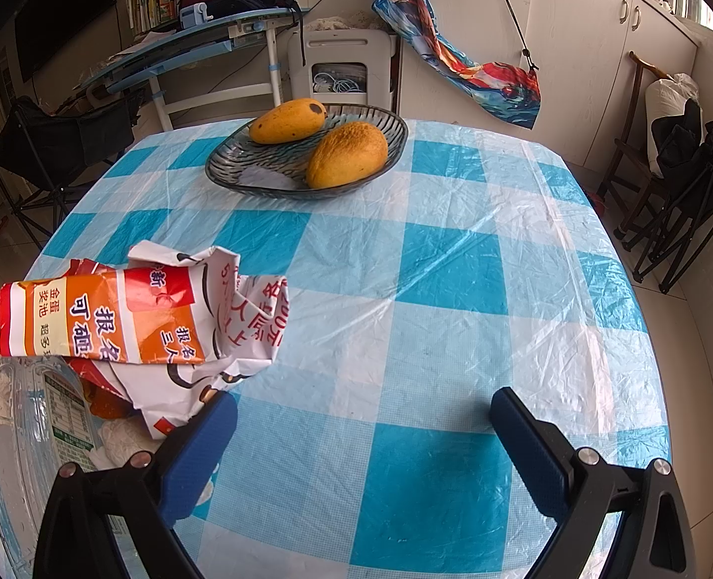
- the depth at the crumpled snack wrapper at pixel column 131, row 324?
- 9.0 cm
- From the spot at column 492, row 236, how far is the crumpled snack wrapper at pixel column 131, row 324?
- 18.1 cm
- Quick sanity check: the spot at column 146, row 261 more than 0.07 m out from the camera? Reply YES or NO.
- YES
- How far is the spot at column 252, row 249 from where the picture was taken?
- 16.0 cm
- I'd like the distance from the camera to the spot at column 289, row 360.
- 12.1 cm
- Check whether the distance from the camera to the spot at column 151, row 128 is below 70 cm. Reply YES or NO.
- NO
